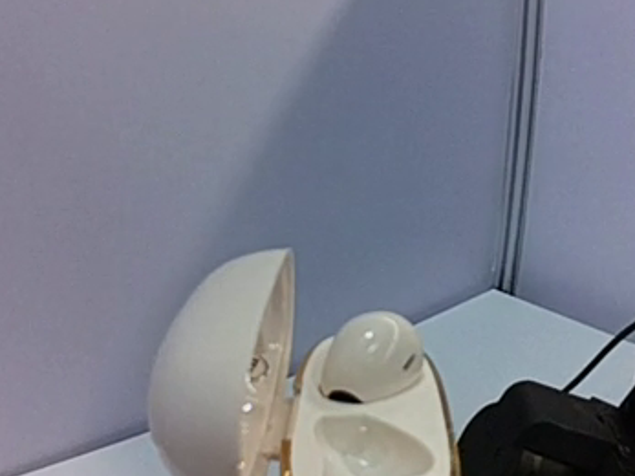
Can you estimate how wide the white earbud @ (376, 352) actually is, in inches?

0.5 in

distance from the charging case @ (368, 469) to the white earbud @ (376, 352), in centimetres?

1.9 cm

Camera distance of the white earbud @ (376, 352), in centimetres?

8.5 cm

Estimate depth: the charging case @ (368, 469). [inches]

2.7 in

